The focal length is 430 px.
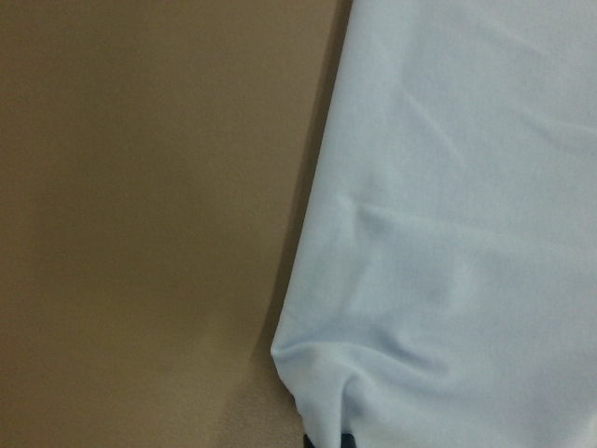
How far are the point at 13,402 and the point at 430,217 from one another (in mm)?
197

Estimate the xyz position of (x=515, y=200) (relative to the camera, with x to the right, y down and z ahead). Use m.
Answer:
(0.106, -0.013, 0.213)

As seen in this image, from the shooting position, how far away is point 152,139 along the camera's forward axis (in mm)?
182

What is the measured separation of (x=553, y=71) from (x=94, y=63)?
0.699ft

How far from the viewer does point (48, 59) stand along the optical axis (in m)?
0.174

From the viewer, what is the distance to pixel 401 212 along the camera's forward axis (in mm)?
206

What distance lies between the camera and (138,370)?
0.603ft

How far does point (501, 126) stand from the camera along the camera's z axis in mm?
210

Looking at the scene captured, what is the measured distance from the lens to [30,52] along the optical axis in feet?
0.565

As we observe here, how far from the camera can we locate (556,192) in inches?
8.50

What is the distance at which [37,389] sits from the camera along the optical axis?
17.6cm

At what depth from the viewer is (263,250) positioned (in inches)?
7.53

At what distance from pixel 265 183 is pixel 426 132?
80 mm

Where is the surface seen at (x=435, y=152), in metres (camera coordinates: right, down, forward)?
(0.064, -0.035, 0.205)

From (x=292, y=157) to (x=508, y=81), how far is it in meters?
0.113

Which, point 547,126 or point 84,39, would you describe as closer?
point 84,39

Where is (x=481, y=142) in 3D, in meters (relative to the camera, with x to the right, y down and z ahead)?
(0.088, -0.040, 0.208)

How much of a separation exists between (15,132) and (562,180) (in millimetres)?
249

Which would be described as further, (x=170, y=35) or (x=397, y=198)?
(x=397, y=198)

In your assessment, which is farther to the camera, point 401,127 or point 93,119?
point 401,127

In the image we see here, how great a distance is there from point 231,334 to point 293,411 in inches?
1.77
